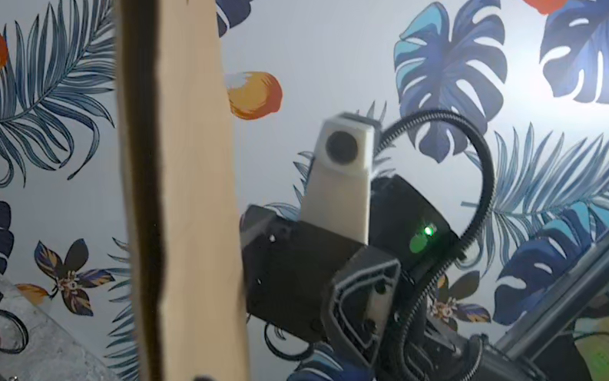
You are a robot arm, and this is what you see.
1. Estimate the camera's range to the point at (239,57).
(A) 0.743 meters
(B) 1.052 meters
A
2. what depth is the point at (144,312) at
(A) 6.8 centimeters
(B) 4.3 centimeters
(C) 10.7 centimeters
A
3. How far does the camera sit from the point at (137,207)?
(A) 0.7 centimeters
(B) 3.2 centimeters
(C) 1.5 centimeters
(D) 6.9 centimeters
D
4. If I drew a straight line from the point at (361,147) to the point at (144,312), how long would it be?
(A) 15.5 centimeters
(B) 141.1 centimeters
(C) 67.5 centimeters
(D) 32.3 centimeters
D
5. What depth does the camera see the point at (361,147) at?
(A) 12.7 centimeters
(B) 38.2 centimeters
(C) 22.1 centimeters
B
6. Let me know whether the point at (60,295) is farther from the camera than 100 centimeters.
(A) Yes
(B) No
B
